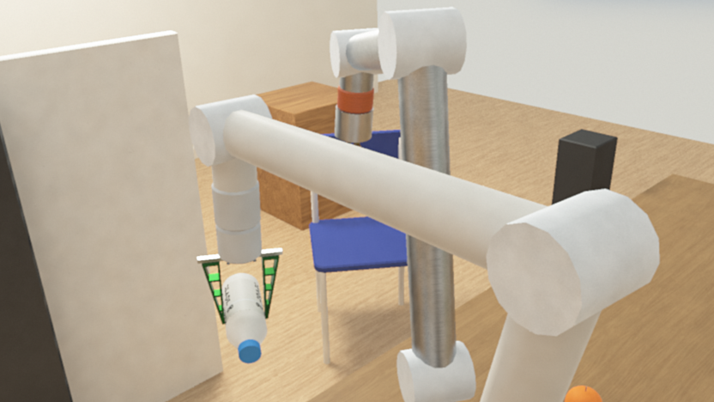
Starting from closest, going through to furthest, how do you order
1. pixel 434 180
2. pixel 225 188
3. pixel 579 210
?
1. pixel 579 210
2. pixel 434 180
3. pixel 225 188

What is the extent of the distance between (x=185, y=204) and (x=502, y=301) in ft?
6.524

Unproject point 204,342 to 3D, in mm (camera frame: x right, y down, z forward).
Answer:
(-593, 549, 2512)

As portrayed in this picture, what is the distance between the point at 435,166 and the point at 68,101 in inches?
55.56

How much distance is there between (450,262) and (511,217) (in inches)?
20.56

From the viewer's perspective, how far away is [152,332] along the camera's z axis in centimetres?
233.1

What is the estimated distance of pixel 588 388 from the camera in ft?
3.722

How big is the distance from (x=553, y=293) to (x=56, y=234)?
191.6 cm

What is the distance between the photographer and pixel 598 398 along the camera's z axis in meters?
1.120

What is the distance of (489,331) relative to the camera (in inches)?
54.59

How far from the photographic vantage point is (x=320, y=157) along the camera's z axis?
588 mm

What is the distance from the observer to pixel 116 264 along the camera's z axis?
2.155 meters

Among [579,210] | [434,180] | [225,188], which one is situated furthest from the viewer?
[225,188]

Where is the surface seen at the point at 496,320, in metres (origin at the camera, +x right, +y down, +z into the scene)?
(0.306, 0.263, 1.424)

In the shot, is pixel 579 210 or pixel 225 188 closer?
pixel 579 210

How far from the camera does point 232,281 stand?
950 mm

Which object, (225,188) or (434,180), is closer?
(434,180)

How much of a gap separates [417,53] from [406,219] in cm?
40.4

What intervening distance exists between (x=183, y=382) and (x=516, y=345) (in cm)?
228.7

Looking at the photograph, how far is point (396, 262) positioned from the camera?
2491 mm

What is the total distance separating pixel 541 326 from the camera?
15.43 inches

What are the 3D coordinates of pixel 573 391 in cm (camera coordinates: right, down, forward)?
(37.9, 33.2, 113.5)
